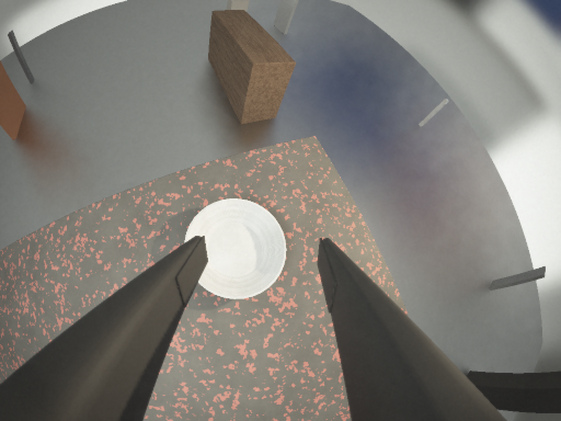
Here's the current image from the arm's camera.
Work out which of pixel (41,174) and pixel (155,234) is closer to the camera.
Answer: Pixel (155,234) is nearer.
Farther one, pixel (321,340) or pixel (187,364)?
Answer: Pixel (321,340) is deeper.
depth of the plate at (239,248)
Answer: 0.338 m, roughly.
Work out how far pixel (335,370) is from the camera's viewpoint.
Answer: 0.304 m.
